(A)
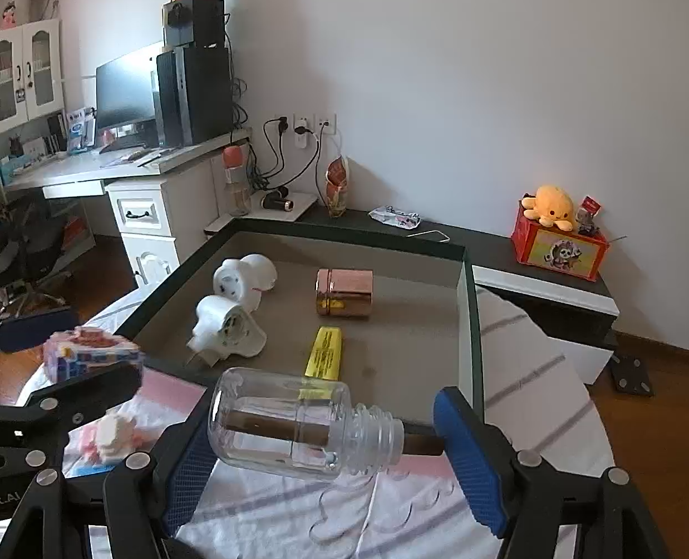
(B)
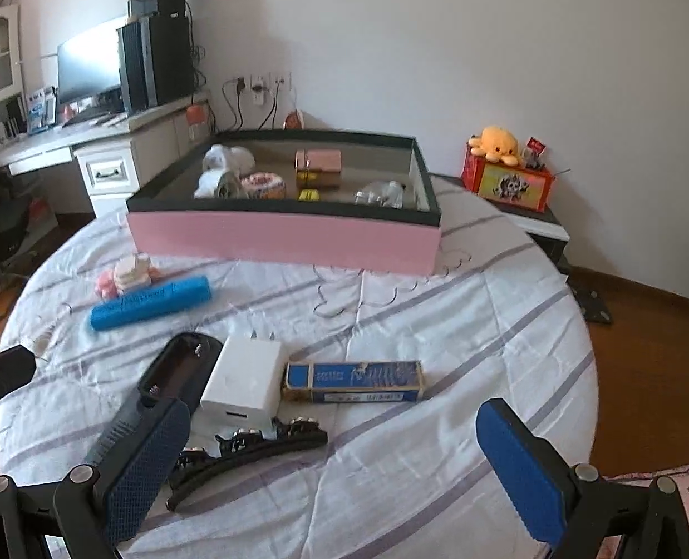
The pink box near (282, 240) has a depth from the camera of 277 mm.
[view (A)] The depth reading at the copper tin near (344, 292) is 309 mm.
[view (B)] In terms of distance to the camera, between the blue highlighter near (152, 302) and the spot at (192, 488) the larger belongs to the blue highlighter near (152, 302).
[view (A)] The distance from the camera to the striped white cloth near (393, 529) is 169 mm.
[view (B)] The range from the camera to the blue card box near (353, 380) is 185 mm.
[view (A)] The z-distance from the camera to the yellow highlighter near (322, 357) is 273 mm.
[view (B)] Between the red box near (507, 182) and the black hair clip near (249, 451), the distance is 1248 mm.
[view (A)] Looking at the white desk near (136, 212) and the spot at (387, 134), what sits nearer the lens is the white desk near (136, 212).
